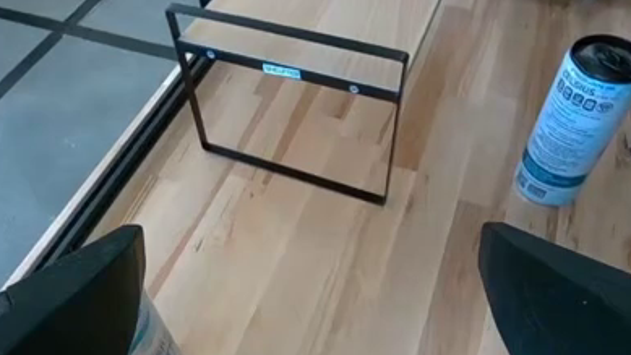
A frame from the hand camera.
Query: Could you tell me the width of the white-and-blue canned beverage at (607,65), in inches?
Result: 2.2 inches.
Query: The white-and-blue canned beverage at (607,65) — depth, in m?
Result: 0.380 meters.
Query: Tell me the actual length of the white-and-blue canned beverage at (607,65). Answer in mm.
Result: 159 millimeters.
